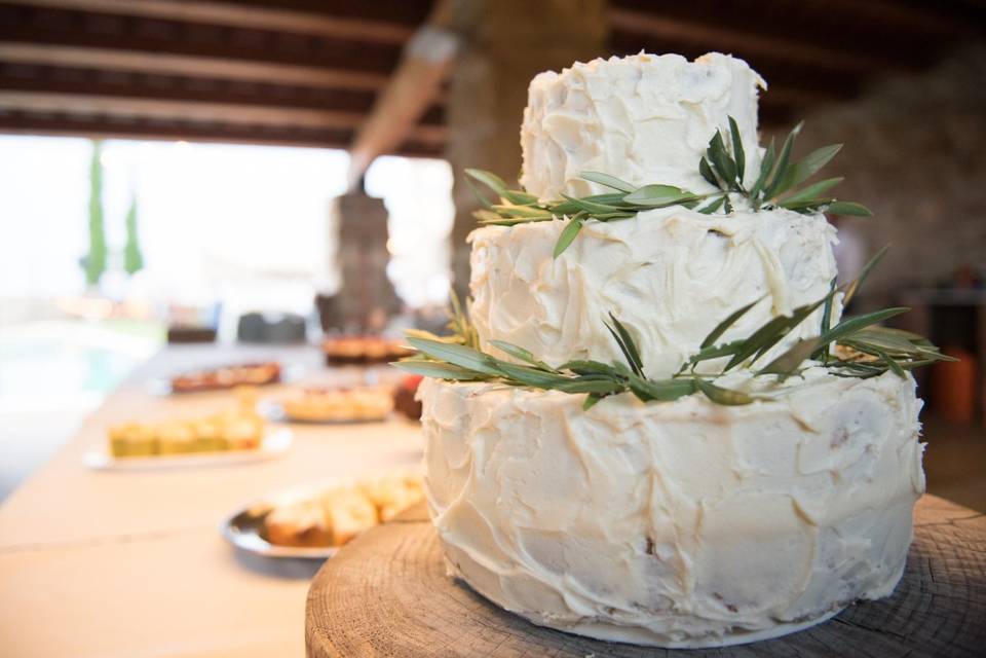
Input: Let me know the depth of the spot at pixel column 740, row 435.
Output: about 55.5 centimetres
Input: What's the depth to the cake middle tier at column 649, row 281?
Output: about 60.1 centimetres
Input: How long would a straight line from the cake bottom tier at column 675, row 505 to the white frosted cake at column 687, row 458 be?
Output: about 2.7 centimetres
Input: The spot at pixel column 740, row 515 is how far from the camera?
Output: about 55.9 centimetres
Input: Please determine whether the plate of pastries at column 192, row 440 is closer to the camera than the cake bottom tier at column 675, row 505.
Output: no
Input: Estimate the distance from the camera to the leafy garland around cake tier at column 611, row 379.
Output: about 56.8 centimetres
